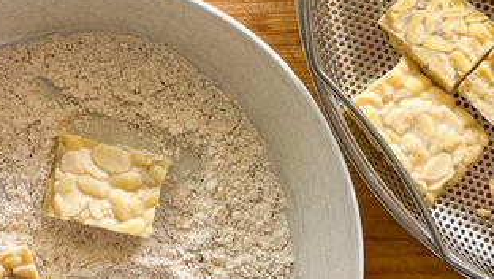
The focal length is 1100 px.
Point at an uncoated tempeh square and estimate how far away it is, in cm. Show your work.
Location: (423, 129)
Edge pixels: (382, 76), (461, 178)
Size in pixels = √((461 − 382)² + (178 − 76)²) = 129 px
Real size ≈ 4.1 cm
Depth = focal length × real size ÷ size in pixels = 1100 × 4.1 ÷ 129 = 35.0 cm
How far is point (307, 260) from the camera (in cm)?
35.8
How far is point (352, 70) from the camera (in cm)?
35.4
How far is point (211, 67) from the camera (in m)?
0.363
